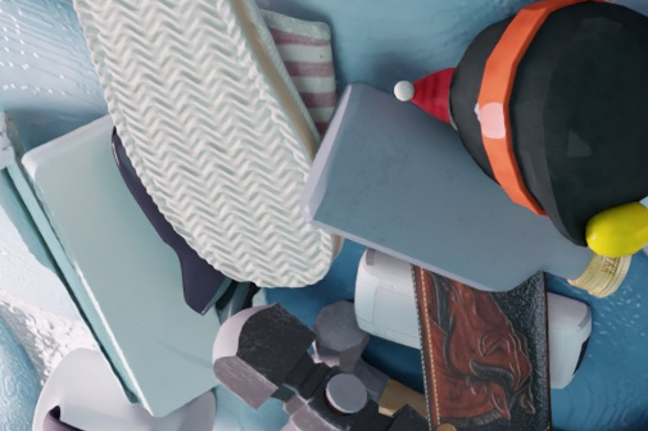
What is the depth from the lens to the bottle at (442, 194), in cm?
58.1
